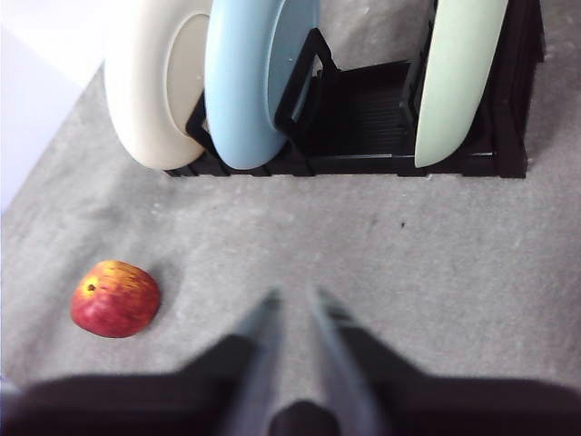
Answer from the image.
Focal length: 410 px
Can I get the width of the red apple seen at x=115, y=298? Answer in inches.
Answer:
3.0 inches
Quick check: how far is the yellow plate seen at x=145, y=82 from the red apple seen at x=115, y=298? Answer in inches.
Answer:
7.6 inches
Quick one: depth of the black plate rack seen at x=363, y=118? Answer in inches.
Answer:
15.2 inches
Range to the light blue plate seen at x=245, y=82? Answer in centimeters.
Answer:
27.5 centimeters
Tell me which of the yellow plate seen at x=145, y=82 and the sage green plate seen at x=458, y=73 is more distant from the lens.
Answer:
the yellow plate
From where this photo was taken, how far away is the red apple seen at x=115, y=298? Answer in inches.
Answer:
14.7 inches
